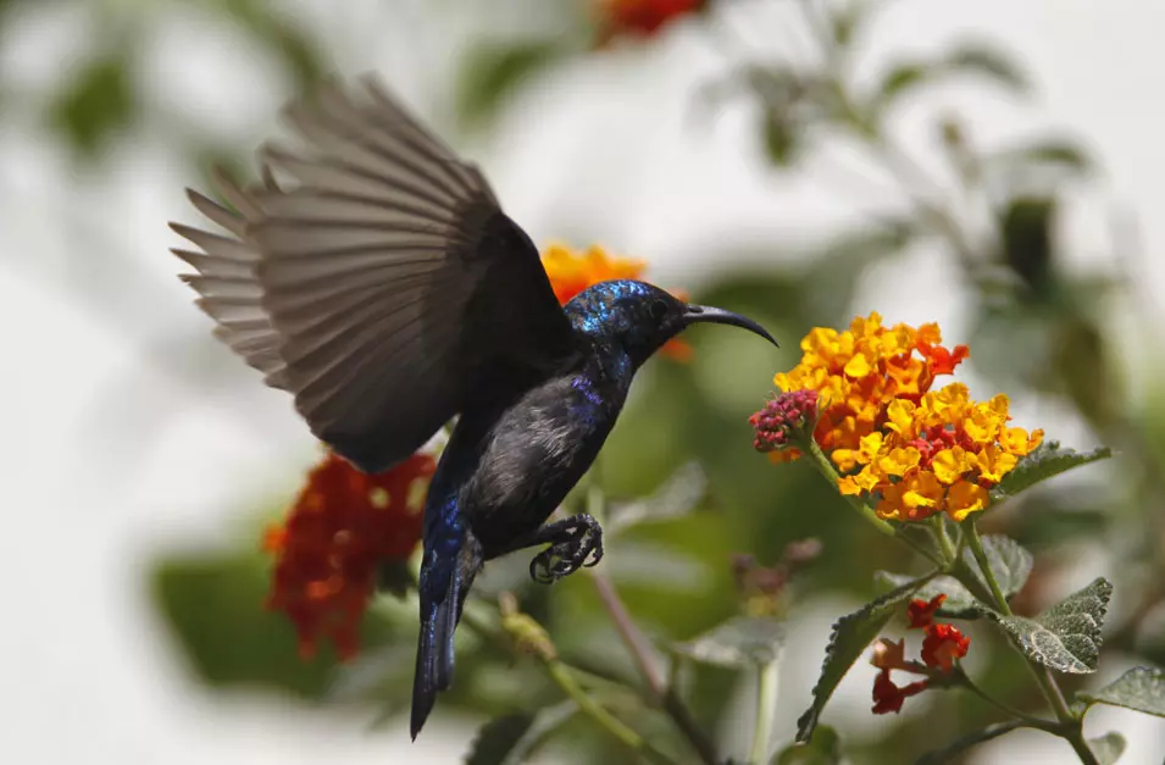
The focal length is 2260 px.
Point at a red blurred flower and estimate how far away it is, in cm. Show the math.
Location: (343, 547)
Edge pixels: (299, 647), (416, 454)
Apparent size = √((416 − 299)² + (647 − 454)²) = 226 px
Physical size ≈ 4.2 cm
Depth = focal length × physical size / apparent size = 2260 × 4.2 / 226 = 42.0 cm
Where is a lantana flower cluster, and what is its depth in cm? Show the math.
Location: (903, 421)
Edge pixels: (800, 345), (998, 482)
Apparent size = √((998 − 800)² + (482 − 345)²) = 241 px
Physical size ≈ 3.8 cm
Depth = focal length × physical size / apparent size = 2260 × 3.8 / 241 = 35.6 cm
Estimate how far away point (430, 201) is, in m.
0.357
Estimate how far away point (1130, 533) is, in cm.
52.5
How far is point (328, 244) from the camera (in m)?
0.355
